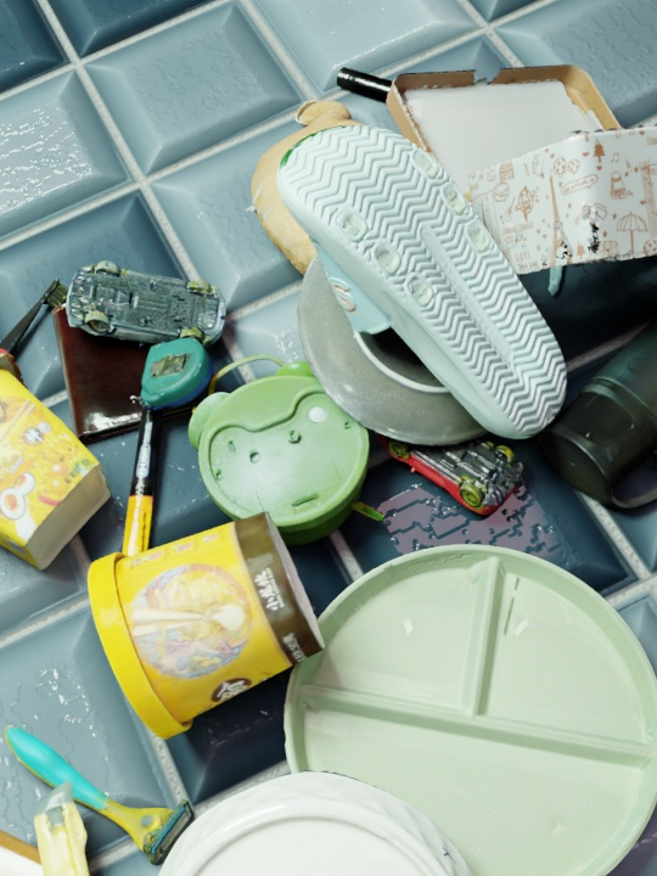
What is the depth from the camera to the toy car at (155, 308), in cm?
84.7
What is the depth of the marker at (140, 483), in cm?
80.1
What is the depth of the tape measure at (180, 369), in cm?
81.3
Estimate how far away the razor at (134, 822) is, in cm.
70.2
